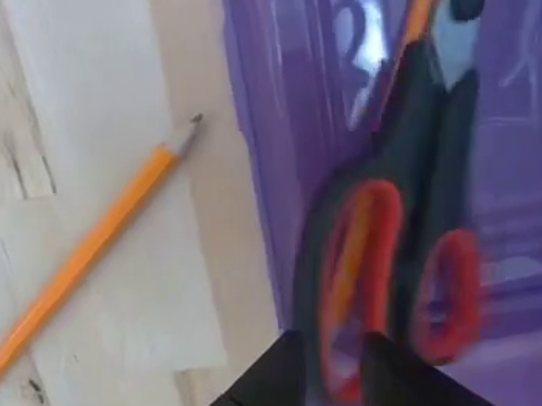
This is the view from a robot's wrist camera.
Operator: Is the closest approach of the TCP's axis to the red-handled scissors at pixel (397,277) within 10 mm?
Robot: no
Operator: Tell me how much farther the gripper must advance to line up with the orange pencil at pixel (420,6). Reply in plain English.
Robot: In the gripper's forward direction, the gap from the tips to the orange pencil at pixel (420,6) measures 66 mm.
Operator: the move, not forward, that aims the claw at the orange pencil at pixel (420,6)? Reply in plain English.
Robot: Lining up the fingers on the orange pencil at pixel (420,6) means moving them 29 mm right and 75 mm up.
Operator: how far till the fingertips are even with the red-handled scissors at pixel (397,277)
Reply in plain English.
Robot: The approach depth from the fingertips to the red-handled scissors at pixel (397,277) is about 49 mm.
